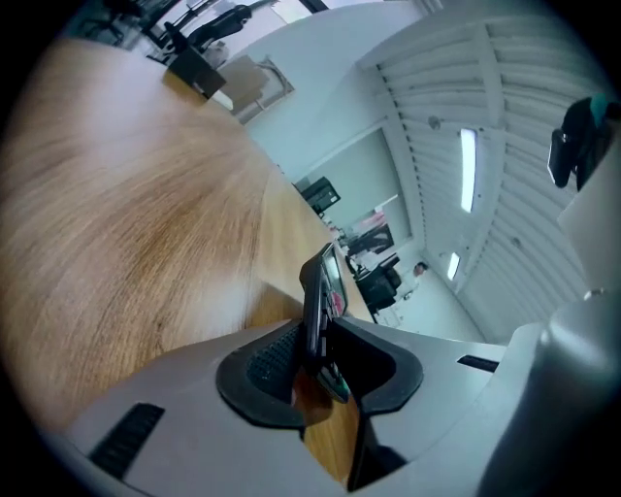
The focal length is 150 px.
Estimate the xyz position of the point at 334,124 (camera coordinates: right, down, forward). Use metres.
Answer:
(0.331, -2.039, 2.033)

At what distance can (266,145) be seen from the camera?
2030 mm

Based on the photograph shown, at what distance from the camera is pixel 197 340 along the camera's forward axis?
0.06 metres

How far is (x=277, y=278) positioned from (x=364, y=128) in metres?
3.05

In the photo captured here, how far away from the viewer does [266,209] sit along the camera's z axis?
0.26 meters

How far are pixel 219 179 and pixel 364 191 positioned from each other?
3.32m

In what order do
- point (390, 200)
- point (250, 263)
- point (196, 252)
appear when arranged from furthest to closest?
point (390, 200)
point (250, 263)
point (196, 252)

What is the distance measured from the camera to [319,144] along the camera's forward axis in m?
2.21

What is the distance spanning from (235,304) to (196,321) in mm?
34

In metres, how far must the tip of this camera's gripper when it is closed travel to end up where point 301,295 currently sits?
0.09

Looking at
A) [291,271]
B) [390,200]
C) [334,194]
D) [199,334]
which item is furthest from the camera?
[390,200]

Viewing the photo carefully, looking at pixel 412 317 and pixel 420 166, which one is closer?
pixel 420 166

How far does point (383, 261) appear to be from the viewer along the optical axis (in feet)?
13.97

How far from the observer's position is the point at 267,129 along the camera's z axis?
188.2cm

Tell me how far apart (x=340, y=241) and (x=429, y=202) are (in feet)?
7.91

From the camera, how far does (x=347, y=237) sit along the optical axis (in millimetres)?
3830

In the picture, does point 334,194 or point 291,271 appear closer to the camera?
point 291,271

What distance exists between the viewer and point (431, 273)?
3.88 meters

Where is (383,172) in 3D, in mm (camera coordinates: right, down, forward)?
(1497, -1608, 2813)

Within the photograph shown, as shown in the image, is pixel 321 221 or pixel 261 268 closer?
pixel 261 268

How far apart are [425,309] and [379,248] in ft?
7.51

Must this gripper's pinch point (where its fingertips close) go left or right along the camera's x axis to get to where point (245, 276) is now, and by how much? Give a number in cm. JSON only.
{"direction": "left", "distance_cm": 7.2}

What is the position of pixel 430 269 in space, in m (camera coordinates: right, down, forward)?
(3.700, 0.732, 3.962)

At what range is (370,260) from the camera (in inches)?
165.35

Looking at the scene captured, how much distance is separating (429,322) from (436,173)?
3823 mm

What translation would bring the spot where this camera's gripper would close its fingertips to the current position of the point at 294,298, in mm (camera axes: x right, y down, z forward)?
(-33, 11, 66)

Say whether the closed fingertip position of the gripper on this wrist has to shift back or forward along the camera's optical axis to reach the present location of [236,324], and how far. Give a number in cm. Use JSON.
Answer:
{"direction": "back", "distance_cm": 1.9}
